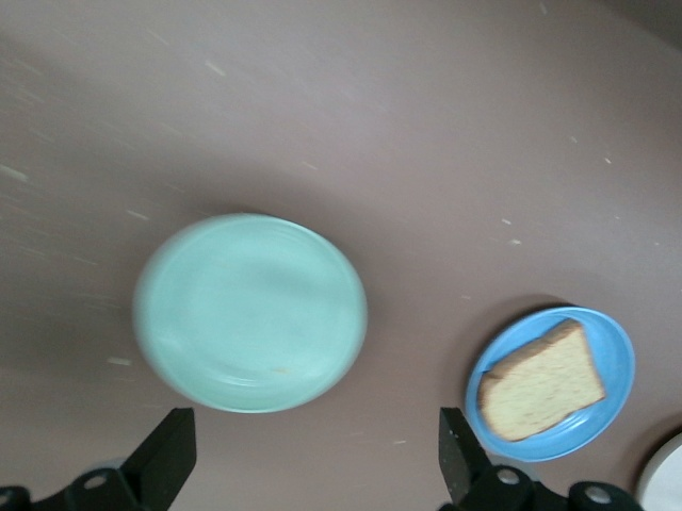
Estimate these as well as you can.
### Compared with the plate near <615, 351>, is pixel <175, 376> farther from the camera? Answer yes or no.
No.

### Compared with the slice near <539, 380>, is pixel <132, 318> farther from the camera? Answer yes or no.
No.

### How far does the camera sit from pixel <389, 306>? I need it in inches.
16.8 in.

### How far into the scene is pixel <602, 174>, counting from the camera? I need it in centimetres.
41.8 cm.

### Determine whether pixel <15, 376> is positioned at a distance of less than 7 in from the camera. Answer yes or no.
No.

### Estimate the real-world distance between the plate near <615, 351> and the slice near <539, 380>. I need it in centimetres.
10.0 cm.

